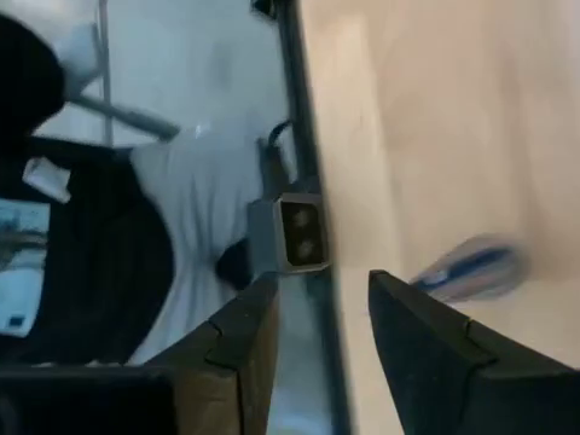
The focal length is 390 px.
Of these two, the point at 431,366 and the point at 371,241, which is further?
the point at 371,241

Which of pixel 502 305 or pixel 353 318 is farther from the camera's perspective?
pixel 353 318

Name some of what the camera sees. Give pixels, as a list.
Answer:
- dark printed shirt (5,278)

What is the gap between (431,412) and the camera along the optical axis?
0.230 feet

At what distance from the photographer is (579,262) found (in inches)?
6.95

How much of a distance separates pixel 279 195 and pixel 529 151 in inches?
5.13

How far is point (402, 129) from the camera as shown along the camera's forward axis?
225 millimetres

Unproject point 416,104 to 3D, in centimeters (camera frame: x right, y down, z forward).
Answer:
(7.1, -6.4, 22.2)

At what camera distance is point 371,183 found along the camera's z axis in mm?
236

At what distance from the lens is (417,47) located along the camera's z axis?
0.728 feet

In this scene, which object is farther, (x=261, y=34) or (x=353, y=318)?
(x=261, y=34)

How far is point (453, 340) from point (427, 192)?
161 millimetres

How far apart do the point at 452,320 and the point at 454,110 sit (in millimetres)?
165

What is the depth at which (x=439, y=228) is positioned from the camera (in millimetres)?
212

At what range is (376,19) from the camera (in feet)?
0.776

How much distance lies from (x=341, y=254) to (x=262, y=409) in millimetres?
173

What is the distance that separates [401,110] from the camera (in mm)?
226

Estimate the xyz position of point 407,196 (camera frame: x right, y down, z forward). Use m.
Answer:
(0.067, -0.012, 0.223)
